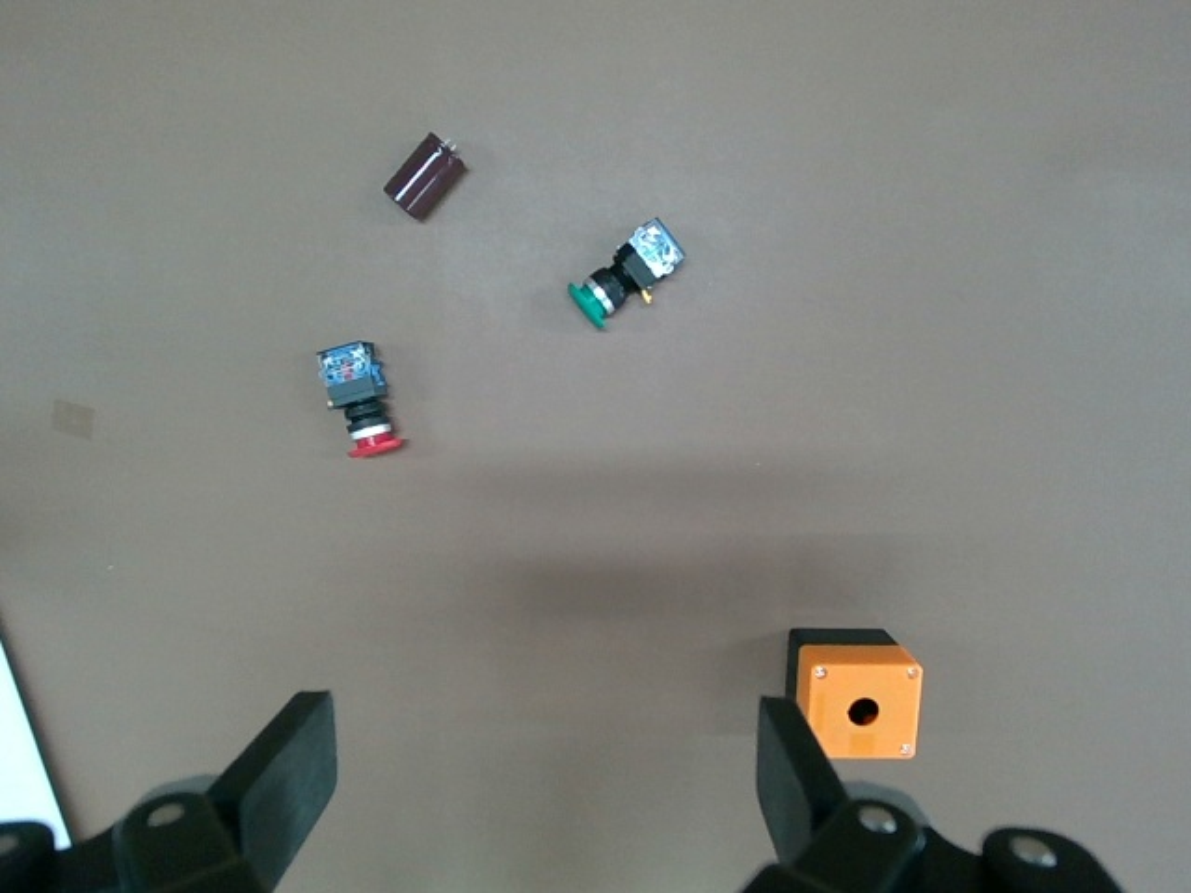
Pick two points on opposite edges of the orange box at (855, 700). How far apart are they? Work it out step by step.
Real size ≈ 9.1 cm
Edge pixels: (855, 629), (855, 758)
Size in pixels = 758 - 629 = 129 px
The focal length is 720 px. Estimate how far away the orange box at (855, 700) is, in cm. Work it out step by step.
Depth = focal length × real size / size in pixels = 720 × 9.1 / 129 = 50.8 cm
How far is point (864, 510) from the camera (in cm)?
54.1
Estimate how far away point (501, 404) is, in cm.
53.1
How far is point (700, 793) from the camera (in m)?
0.580
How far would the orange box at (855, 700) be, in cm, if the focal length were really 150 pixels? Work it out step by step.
Depth = focal length × real size / size in pixels = 150 × 9.1 / 129 = 10.6 cm
